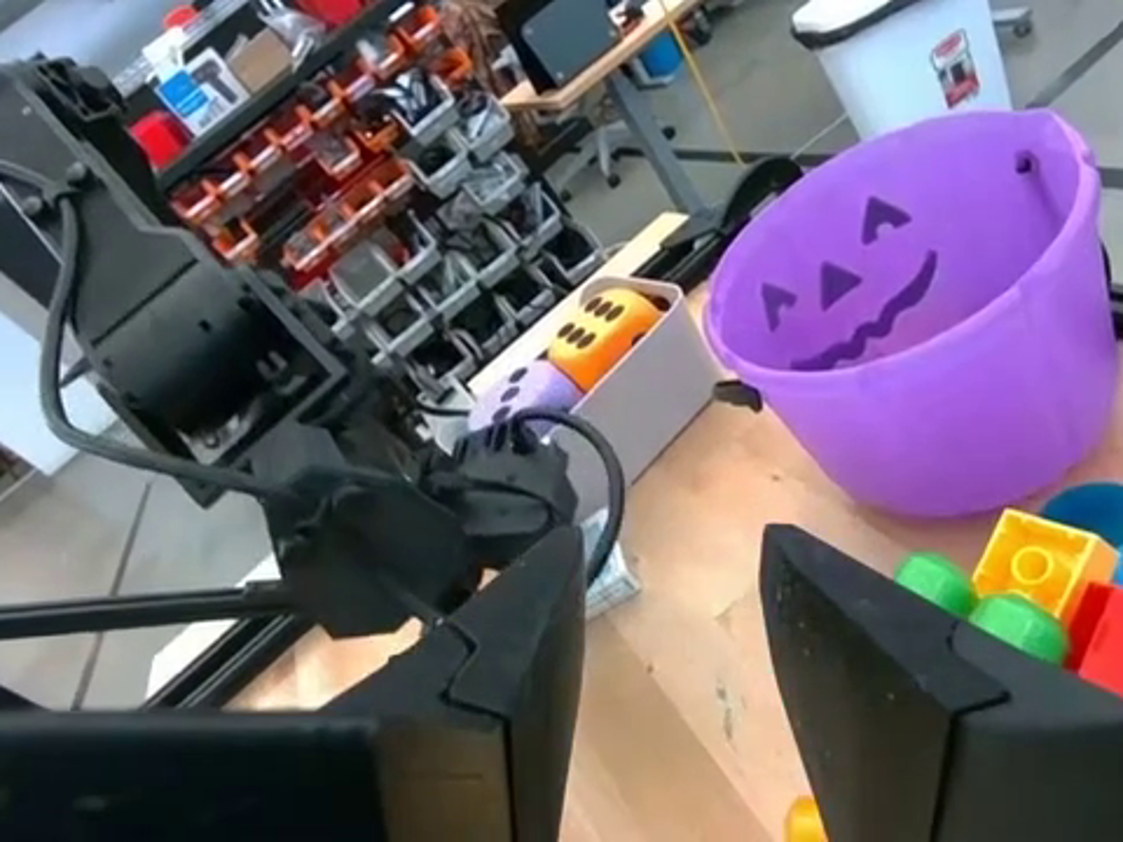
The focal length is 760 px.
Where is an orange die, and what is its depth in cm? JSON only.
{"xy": [618, 316], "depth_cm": 55.9}
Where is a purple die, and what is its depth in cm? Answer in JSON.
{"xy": [534, 387], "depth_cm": 55.3}
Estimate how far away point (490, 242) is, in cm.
233.2
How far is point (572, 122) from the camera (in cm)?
377.1
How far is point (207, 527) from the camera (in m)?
3.50
